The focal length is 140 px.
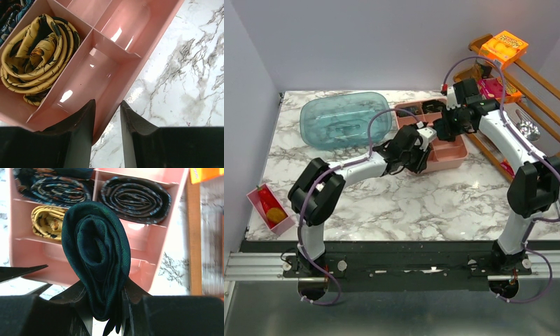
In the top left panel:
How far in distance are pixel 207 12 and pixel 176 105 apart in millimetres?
179

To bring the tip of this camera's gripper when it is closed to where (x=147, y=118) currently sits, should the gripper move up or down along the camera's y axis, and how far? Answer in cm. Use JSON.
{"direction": "down", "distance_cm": 3.6}

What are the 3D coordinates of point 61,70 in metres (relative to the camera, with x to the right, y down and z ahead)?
(-0.053, -0.016, 0.142)

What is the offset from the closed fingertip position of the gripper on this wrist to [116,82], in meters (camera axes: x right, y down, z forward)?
(0.010, -0.023, 0.027)

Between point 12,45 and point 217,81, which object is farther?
point 217,81

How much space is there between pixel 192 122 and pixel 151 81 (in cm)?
10.9

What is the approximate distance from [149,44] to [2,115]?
152 millimetres

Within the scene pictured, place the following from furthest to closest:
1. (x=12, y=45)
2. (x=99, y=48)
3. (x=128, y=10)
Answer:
(x=128, y=10) > (x=99, y=48) > (x=12, y=45)

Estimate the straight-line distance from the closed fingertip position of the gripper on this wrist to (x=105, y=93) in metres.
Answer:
0.047

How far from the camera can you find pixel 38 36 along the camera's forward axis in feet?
0.445

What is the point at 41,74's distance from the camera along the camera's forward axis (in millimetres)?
131

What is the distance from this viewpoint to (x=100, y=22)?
193 mm

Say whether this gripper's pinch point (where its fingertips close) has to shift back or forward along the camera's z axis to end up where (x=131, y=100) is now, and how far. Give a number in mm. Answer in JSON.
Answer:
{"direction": "forward", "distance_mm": 75}

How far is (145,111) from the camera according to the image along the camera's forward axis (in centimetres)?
22.9

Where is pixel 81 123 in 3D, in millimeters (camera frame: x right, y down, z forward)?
(-19, 23, 84)

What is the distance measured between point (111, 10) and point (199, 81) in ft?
0.641

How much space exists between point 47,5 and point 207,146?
0.578 ft

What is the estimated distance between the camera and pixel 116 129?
0.220m

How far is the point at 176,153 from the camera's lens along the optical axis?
3.0cm

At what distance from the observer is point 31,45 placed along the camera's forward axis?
13.6 centimetres

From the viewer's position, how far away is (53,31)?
126 millimetres

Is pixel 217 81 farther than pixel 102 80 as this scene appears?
Yes

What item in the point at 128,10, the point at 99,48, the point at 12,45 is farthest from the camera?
the point at 128,10

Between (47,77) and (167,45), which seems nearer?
(47,77)

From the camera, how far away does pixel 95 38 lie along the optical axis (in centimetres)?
16.9

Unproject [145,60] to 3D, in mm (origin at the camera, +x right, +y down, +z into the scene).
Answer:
(33, -25, 137)

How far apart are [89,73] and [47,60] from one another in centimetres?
8.0
